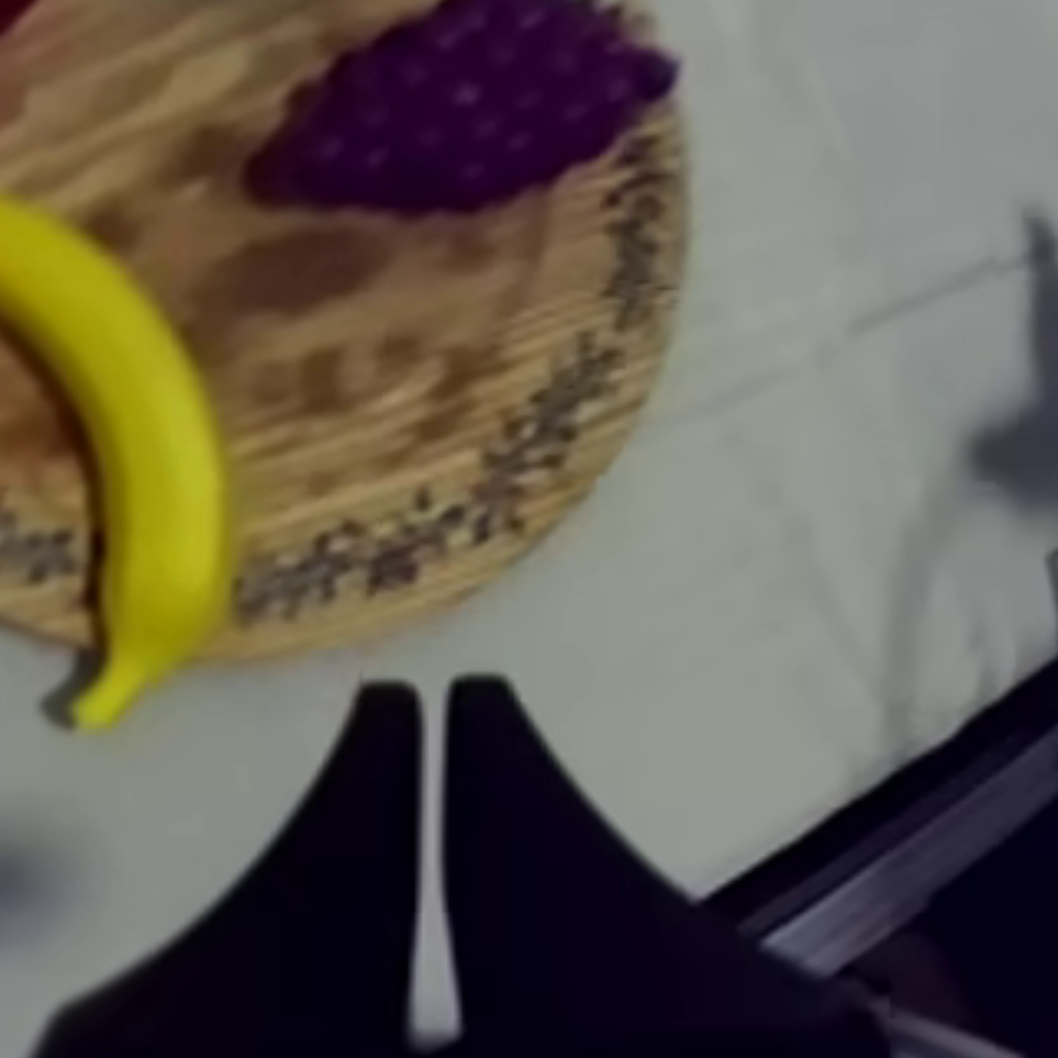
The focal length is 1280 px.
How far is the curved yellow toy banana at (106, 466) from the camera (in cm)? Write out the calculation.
Physical size ≈ 14.0 cm
Opposite edges: (3, 198), (181, 660)
Size in the image = sqrt((181 - 3)^2 + (660 - 198)^2) = 495 px
Distance = focal length * physical size / size in the image = 1280 * 14.0 / 495 = 36.2 cm
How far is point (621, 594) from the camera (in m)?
0.42
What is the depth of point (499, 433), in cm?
39.6
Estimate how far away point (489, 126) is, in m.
0.36
